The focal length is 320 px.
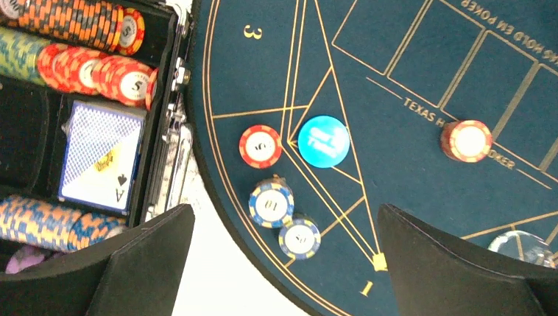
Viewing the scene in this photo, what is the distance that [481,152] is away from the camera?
291 millimetres

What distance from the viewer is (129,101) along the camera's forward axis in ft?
0.955

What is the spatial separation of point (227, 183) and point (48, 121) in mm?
173

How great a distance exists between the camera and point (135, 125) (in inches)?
11.47

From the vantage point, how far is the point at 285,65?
0.306 m

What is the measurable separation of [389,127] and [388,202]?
76mm

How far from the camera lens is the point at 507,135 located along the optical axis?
308 millimetres

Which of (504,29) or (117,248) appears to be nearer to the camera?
(117,248)

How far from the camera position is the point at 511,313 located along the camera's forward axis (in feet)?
0.192

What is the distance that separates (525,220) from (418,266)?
30.3 cm

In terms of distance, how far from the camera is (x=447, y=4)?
0.299 m

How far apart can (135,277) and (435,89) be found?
30.7 centimetres

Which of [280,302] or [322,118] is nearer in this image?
[322,118]

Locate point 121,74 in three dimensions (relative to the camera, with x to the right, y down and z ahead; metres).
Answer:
(-0.134, -0.071, 0.277)

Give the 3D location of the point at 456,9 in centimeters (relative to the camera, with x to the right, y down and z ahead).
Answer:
(17.1, -14.3, 29.9)

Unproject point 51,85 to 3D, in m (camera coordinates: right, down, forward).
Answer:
(-0.195, -0.062, 0.279)

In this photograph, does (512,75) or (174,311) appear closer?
(512,75)

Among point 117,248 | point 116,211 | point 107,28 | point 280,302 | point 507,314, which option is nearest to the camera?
point 507,314

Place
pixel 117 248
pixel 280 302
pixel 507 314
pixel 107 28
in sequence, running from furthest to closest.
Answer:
1. pixel 280 302
2. pixel 107 28
3. pixel 117 248
4. pixel 507 314

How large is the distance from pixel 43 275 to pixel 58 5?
291mm

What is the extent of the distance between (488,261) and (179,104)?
0.952 feet

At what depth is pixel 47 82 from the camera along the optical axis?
27.8 centimetres

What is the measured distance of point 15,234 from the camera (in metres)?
0.283
